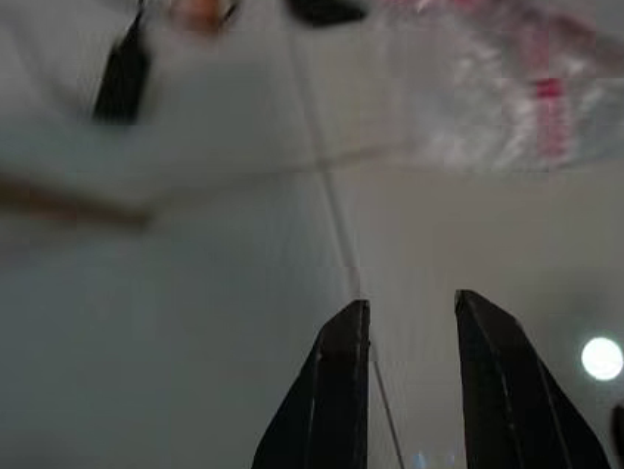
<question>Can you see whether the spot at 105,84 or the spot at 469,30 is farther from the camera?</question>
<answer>the spot at 105,84</answer>
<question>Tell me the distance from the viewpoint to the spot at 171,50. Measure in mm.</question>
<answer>~866 mm</answer>
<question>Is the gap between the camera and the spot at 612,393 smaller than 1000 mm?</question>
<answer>yes</answer>
